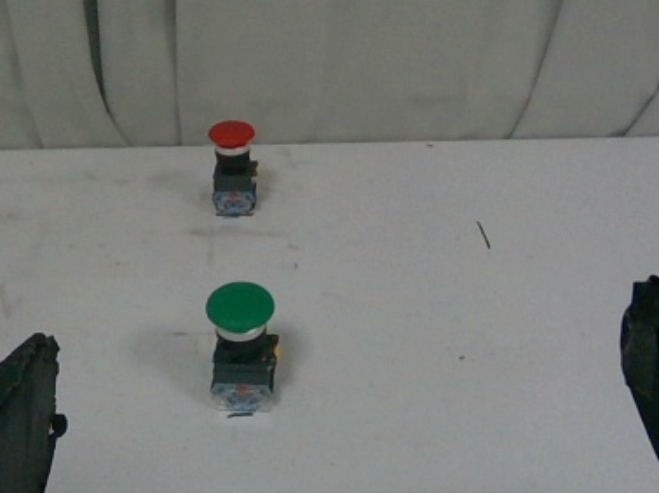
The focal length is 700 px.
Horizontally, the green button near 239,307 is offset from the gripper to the left.
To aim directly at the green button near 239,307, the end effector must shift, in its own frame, down.
